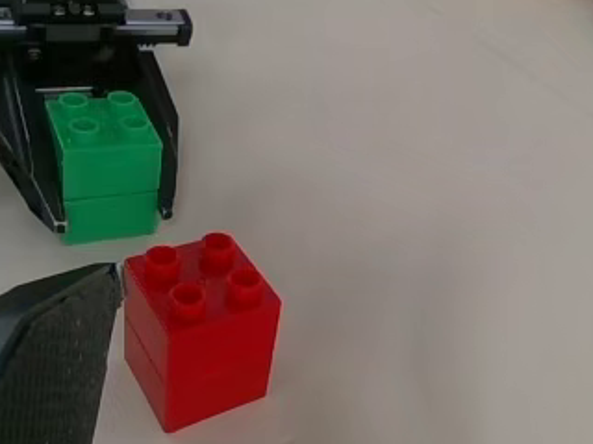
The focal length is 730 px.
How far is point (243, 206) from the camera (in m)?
0.284
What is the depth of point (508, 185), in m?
0.333
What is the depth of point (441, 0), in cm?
53.7
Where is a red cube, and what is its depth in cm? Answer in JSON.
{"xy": [199, 308], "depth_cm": 18.0}
